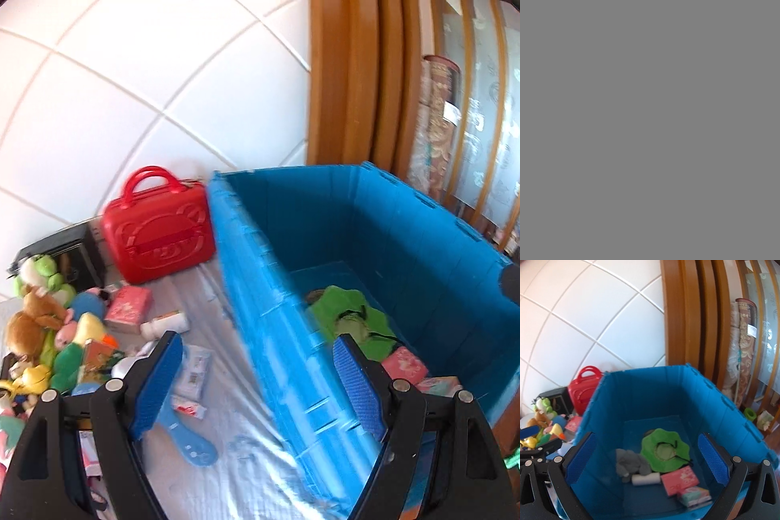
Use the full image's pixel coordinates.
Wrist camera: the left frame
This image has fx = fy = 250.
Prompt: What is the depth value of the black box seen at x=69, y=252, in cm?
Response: 50.0 centimetres

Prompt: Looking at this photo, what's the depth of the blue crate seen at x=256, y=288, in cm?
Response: 23.8 centimetres

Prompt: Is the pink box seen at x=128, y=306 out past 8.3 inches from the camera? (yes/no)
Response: yes

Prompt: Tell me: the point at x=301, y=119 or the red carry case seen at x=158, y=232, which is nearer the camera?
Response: the red carry case seen at x=158, y=232

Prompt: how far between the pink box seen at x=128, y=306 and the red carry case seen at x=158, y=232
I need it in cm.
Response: 19.2 centimetres

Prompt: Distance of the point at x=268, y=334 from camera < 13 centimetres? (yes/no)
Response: no

